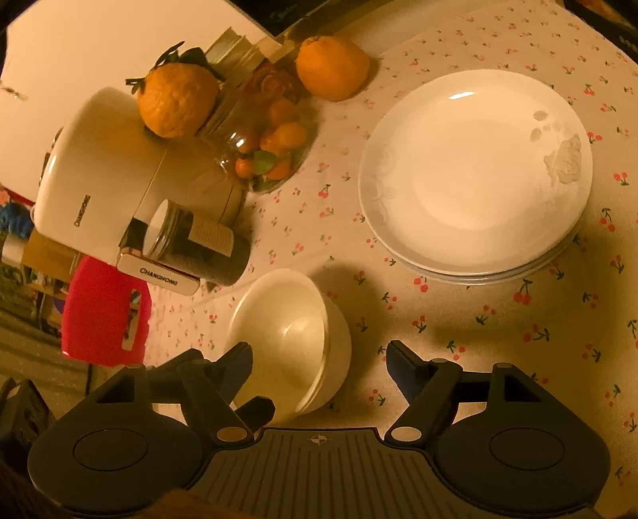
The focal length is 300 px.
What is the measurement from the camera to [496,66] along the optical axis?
21.2 centimetres

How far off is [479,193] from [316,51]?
26.4cm

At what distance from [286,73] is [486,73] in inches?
12.38

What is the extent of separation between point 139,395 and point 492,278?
0.163 m

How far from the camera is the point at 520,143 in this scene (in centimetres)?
16.1

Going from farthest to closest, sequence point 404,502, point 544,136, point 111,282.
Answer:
1. point 111,282
2. point 544,136
3. point 404,502

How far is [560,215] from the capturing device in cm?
12.5

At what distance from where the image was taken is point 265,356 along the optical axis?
0.216 m

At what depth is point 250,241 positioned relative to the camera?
0.368 m

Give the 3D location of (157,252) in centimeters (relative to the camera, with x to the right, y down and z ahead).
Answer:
(-17.6, -2.6, 28.8)

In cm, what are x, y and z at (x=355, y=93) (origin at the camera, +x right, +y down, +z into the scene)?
(4.6, -24.0, 33.8)

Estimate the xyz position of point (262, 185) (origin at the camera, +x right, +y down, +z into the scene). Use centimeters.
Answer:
(-7.5, -11.8, 36.8)

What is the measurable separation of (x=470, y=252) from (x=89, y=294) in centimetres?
80.1

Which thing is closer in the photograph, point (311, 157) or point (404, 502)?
point (404, 502)

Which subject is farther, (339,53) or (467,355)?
(339,53)

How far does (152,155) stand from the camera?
1.001 ft

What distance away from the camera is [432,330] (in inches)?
7.48

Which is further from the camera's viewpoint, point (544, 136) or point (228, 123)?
point (228, 123)

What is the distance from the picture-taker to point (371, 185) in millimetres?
220

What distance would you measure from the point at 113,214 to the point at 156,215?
6.5 centimetres

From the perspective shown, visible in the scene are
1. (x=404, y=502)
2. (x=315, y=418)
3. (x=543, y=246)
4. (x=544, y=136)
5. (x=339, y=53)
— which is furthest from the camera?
(x=339, y=53)

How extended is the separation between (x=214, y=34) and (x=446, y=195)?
462 mm

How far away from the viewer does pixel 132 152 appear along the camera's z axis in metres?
0.287
